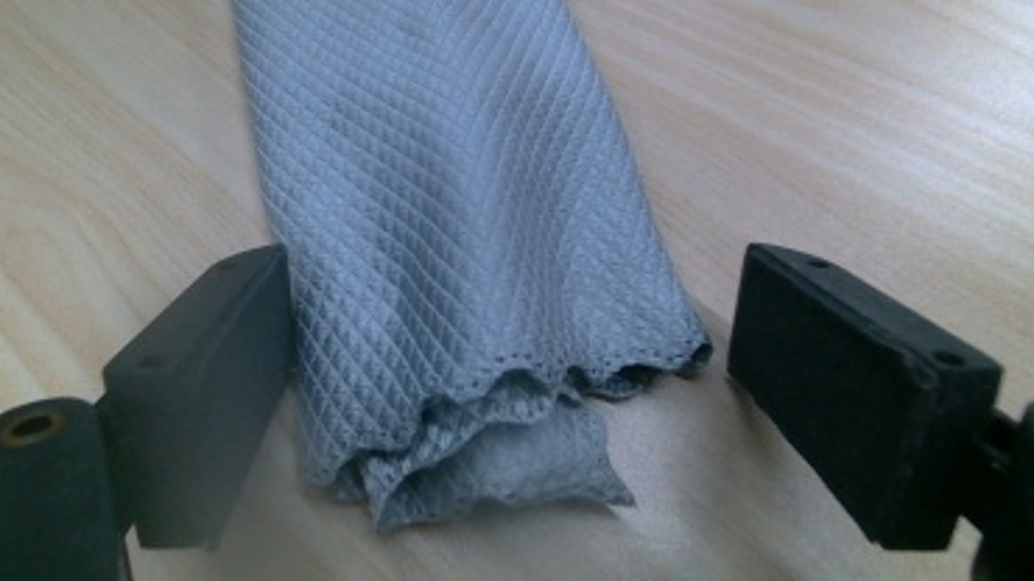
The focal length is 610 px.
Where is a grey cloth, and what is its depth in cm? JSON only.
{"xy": [490, 294], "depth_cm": 8.4}
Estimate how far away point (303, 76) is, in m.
0.120
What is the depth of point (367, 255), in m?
0.099
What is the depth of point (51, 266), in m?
0.114
